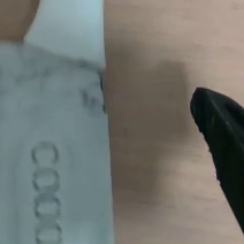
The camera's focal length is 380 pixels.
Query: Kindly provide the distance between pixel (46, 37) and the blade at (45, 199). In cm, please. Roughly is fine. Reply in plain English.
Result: Roughly 6cm in a straight line.
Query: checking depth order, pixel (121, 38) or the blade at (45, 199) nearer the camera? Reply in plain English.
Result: The blade at (45, 199) is nearer the lens.
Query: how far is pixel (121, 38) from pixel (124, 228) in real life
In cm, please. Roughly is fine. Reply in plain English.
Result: I get 7cm.
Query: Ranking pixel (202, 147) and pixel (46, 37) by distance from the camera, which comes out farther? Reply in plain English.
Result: pixel (202, 147)
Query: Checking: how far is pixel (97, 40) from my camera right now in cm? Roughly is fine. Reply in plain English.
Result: It's roughly 13cm from the lens.
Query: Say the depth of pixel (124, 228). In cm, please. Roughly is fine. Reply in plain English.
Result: It's roughly 14cm from the lens.
